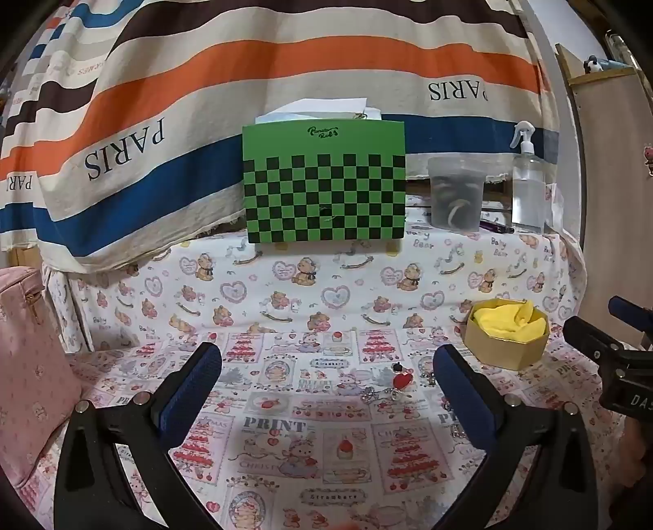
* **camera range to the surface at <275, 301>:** 0.316 m
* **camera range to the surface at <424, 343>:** 0.300 m
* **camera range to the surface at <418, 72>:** 0.296 m
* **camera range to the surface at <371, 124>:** 0.225 m
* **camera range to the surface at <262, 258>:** 0.295 m
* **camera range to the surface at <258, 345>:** 0.310 m
